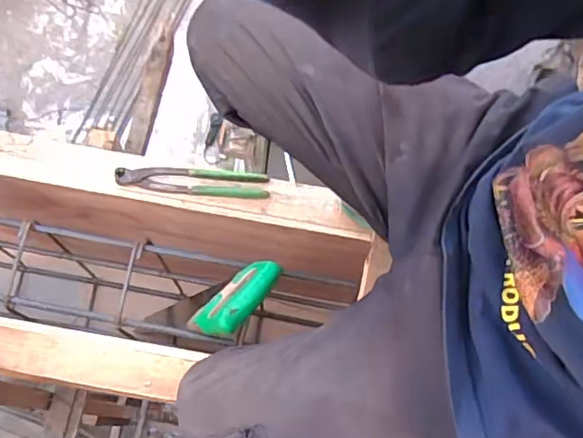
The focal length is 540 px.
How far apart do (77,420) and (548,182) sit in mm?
1031

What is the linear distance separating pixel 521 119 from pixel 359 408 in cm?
29.1

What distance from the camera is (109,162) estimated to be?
2.609ft

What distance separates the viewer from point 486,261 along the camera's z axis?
432 millimetres

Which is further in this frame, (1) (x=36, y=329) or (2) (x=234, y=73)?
(1) (x=36, y=329)

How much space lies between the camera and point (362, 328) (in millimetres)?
526

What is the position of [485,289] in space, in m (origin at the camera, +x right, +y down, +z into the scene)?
(0.149, 0.056, 0.431)

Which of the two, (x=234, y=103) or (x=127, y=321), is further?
(x=127, y=321)

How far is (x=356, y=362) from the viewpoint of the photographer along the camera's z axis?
51.1cm

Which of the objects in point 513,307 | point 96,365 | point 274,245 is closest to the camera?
point 513,307

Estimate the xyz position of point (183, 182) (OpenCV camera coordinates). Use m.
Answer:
(-0.159, -0.051, 0.789)

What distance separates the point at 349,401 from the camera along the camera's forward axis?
49.5 cm

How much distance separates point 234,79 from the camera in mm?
562

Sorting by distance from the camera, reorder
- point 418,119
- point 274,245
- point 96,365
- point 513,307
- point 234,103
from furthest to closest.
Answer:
point 274,245 → point 96,365 → point 234,103 → point 418,119 → point 513,307

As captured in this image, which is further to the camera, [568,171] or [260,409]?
[260,409]

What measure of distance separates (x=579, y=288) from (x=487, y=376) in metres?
0.101

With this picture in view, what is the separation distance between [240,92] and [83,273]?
718 millimetres

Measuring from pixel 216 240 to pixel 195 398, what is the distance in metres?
0.358

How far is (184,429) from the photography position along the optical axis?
57.4cm

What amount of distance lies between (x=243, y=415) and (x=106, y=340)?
0.892 ft

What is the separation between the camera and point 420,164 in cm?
52.1

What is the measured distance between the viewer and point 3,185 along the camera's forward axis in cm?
83.7

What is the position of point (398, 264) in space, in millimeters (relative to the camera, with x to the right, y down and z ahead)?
(97, 44, 506)
